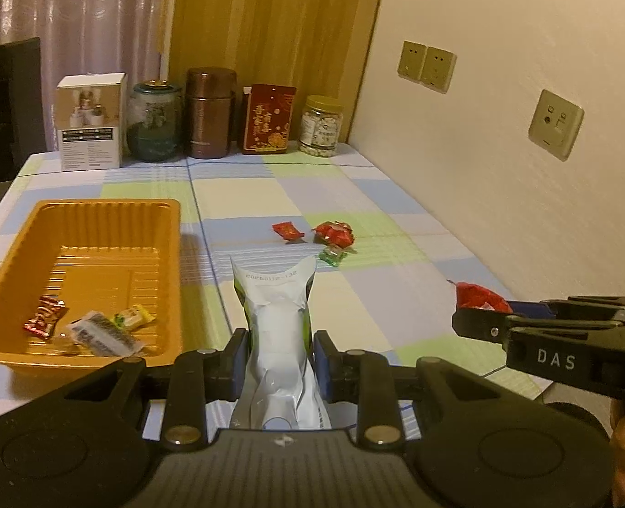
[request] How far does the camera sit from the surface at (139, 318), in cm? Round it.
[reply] 33 centimeters
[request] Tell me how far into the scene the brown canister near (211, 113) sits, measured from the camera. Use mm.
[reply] 655 millimeters
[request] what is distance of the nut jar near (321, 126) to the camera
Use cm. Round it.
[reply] 78 centimeters
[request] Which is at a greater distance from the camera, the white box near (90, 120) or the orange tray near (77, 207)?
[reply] The white box
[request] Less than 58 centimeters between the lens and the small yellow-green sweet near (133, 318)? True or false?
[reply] True
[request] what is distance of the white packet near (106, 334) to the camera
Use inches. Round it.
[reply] 11 inches
